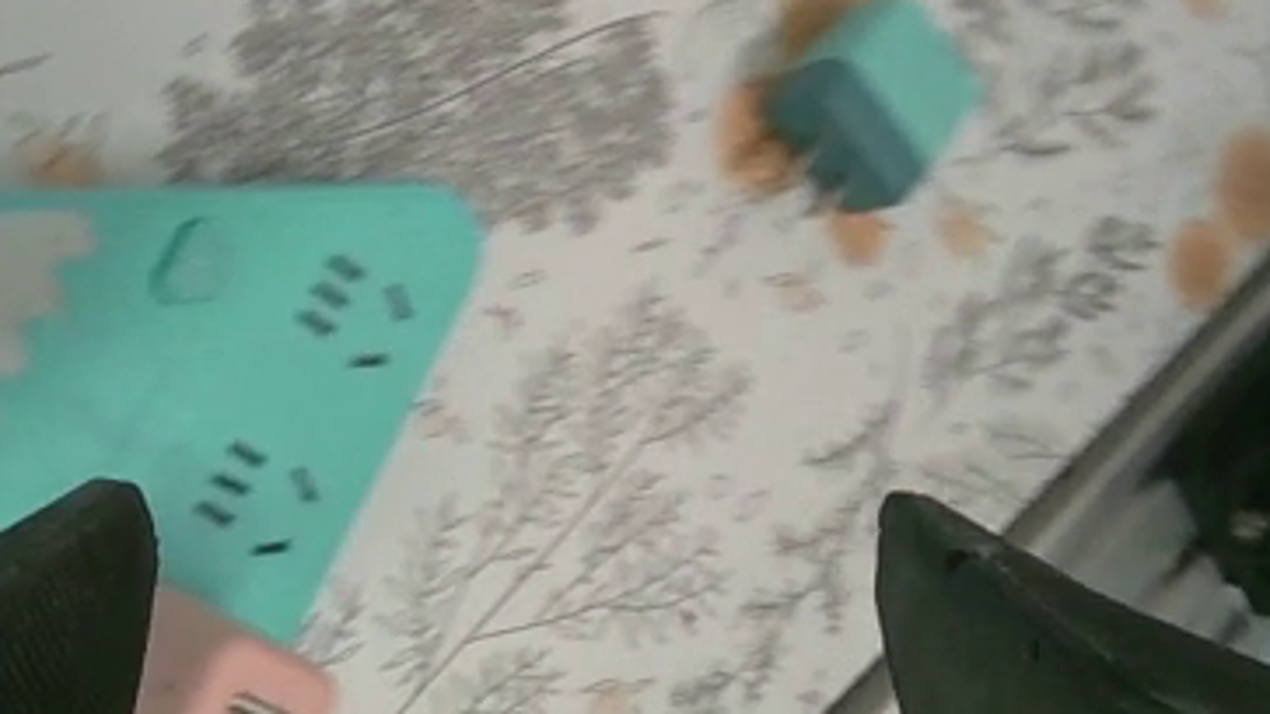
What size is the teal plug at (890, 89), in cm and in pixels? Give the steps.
Actual size ≈ 5.1 cm
Edges: (810, 170), (946, 34)
Size in the image = √((946 − 810)² + (170 − 34)²) = 192 px
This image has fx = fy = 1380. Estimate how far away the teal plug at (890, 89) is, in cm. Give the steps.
Depth = focal length × actual size / size in the image = 1380 × 5.1 / 192 = 36.7 cm
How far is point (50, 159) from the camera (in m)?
0.283
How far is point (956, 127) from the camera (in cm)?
36.1
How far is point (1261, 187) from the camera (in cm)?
45.9
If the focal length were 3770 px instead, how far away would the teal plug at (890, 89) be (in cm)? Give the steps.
Depth = focal length × actual size / size in the image = 3770 × 5.1 / 192 = 100.1 cm
